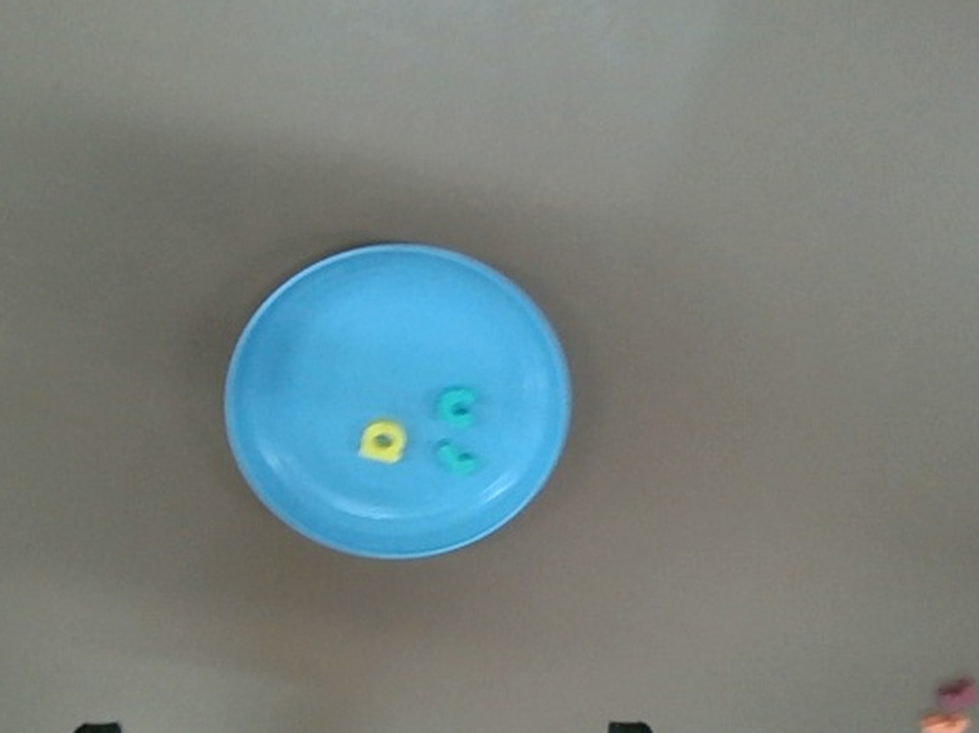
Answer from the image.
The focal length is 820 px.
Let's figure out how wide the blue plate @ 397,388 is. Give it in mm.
199 mm
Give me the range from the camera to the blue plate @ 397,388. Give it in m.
0.496 m
